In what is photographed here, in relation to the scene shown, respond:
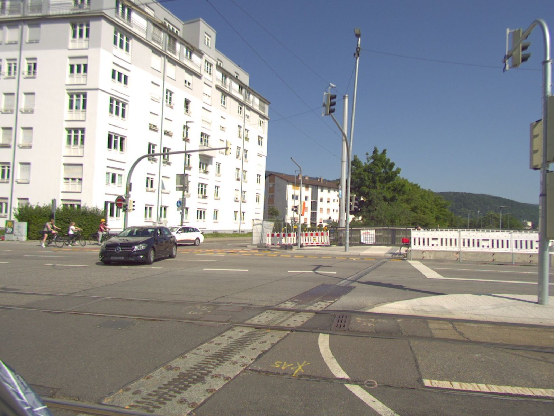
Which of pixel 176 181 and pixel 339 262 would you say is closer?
pixel 339 262

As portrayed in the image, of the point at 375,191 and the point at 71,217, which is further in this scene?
the point at 375,191

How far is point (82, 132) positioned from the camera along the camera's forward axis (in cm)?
2820

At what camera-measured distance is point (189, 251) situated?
74.9ft

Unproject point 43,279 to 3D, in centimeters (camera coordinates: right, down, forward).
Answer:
(-609, 182, 916)

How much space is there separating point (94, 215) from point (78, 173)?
3844 millimetres

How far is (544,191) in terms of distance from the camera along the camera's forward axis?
6097 millimetres

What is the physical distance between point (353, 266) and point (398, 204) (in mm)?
25043

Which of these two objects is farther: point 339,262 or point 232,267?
point 339,262

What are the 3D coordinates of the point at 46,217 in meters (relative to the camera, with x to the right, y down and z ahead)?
(-16.80, 0.65, 25.64)

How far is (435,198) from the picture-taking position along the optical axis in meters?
69.4

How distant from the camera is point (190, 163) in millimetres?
37930

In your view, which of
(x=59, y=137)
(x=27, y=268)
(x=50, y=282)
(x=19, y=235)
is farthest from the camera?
(x=59, y=137)

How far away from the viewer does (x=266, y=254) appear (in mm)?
20133

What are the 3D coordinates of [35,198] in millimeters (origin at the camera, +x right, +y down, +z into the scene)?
(-19365, -712, 28252)

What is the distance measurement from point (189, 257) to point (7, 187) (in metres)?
21.1

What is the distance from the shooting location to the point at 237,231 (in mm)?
46336

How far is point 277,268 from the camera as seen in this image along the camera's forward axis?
13.3 m

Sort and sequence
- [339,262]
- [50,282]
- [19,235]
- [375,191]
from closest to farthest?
[50,282] < [339,262] < [19,235] < [375,191]

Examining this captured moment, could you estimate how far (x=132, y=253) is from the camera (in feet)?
41.8

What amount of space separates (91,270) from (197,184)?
91.6 ft

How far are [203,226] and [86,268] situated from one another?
92.6 feet

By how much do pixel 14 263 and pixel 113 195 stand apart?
16.9 metres
